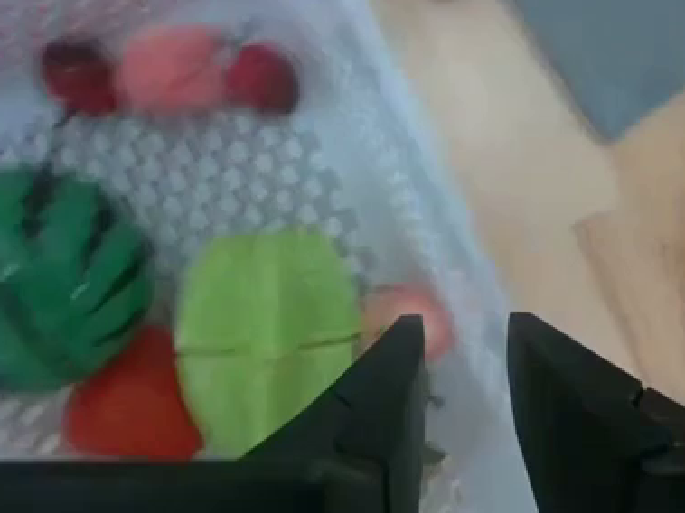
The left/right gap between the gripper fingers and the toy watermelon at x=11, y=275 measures 11 cm to the left.
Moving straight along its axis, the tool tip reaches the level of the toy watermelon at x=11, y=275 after 3 cm.
